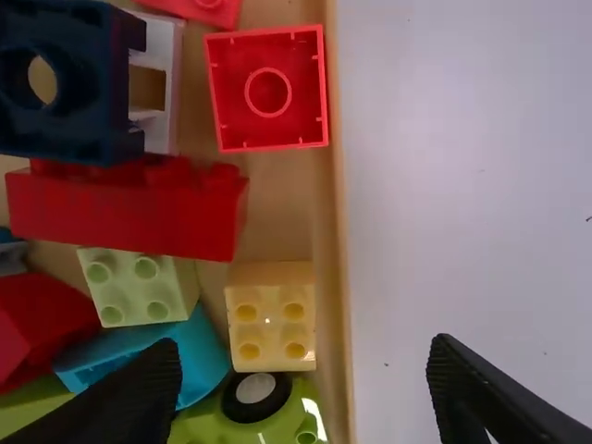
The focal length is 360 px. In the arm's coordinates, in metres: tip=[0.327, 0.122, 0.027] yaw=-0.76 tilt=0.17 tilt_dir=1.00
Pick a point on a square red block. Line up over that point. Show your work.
Square red block: at (268, 88)
Going straight down, the gripper lands at: (308, 295)
Error right in the image ≈ -0.010 m
Error up in the image ≈ 0.069 m
Image right, in the arm's axes = (cos(yaw), sin(yaw)) = (cos(-0.76), sin(-0.76)) = (0.725, -0.689)
Image up, in the arm's axes = (-sin(yaw), cos(yaw)) = (0.689, 0.725)
Move = error right × image right + error up × image up = -0.010 × (0.725, -0.689) + 0.069 × (0.689, 0.725) = (0.040, 0.057) m
New position = tip + move = (0.327, 0.122) + (0.040, 0.057) = (0.367, 0.179) m
Length of the move = √(0.040² + 0.057²) = 0.070 m
Lined up to begin with (within 0.02 m)? 0.070 ≥ 0.02, so no
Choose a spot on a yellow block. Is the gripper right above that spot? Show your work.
Yellow block: at (270, 319)
Going straight down, the gripper lands at: (308, 295)
Error right in the image ≈ -0.014 m
Error up in the image ≈ -0.009 m
Image right, in the arm's axes = (cos(yaw), sin(yaw)) = (cos(-0.76), sin(-0.76)) = (0.725, -0.689)
Image up, in the arm's axes = (-sin(yaw), cos(yaw)) = (0.689, 0.725)
Move = error right × image right + error up × image up = -0.014 × (0.725, -0.689) + (-0.009) × (0.689, 0.725) = (-0.016, 0.003) m
New position = tip + move = (0.327, 0.122) + (-0.016, 0.003) = (0.311, 0.125) m
Length of the move = √((-0.016)² + 0.003²) = 0.016 m
Lined up (within 0.02 m)? 0.016 < 0.02, so yes
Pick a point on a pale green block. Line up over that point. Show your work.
Pale green block: at (139, 287)
Going straight down, the gripper lands at: (308, 295)
Error right in the image ≈ -0.059 m
Error up in the image ≈ 0.005 m
Image right, in the arm's axes = (cos(yaw), sin(yaw)) = (cos(-0.76), sin(-0.76)) = (0.725, -0.689)
Image up, in the arm's axes = (-sin(yaw), cos(yaw)) = (0.689, 0.725)
Move = error right × image right + error up × image up = -0.059 × (0.725, -0.689) + 0.005 × (0.689, 0.725) = (-0.039, 0.044) m
New position = tip + move = (0.327, 0.122) + (-0.039, 0.044) = (0.288, 0.166) m
Length of the move = √((-0.039)² + 0.044²) = 0.059 m
Lined up to begin with (within 0.02 m)? 0.059 ≥ 0.02, so no
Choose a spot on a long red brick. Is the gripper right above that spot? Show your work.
Long red brick: at (125, 208)
Going straight down, the gripper lands at: (308, 295)
Error right in the image ≈ -0.052 m
Error up in the image ≈ 0.036 m
Image right, in the arm's axes = (cos(yaw), sin(yaw)) = (cos(-0.76), sin(-0.76)) = (0.725, -0.689)
Image up, in the arm's axes = (-sin(yaw), cos(yaw)) = (0.689, 0.725)
Move = error right × image right + error up × image up = -0.052 × (0.725, -0.689) + 0.036 × (0.689, 0.725) = (-0.013, 0.062) m
New position = tip + move = (0.327, 0.122) + (-0.013, 0.062) = (0.314, 0.184) m
Length of the move = √((-0.013)² + 0.062²) = 0.063 m
Lined up (within 0.02 m)? 0.063 ≥ 0.02, so no
